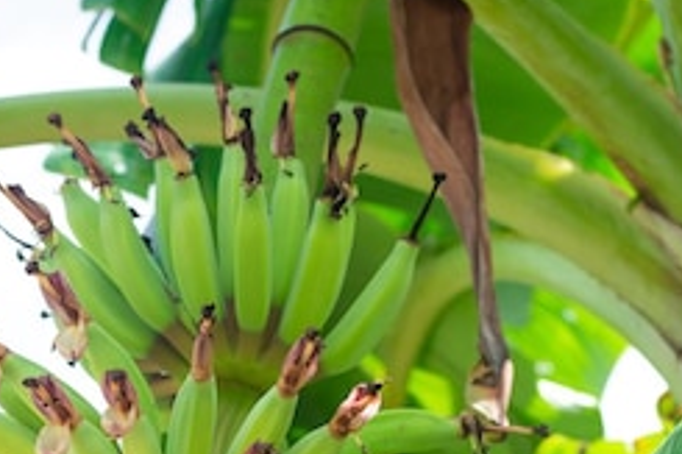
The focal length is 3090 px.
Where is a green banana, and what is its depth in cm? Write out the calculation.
Position in the image: (327, 238)
Edge pixels: (293, 338), (357, 110)
Apparent size = √((357 − 293)² + (338 − 110)²) = 237 px
Actual size ≈ 10.2 cm
Distance = focal length × actual size / apparent size = 3090 × 10.2 / 237 = 133.0 cm
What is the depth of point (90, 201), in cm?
139.9
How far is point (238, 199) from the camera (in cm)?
133.2
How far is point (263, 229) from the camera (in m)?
1.319
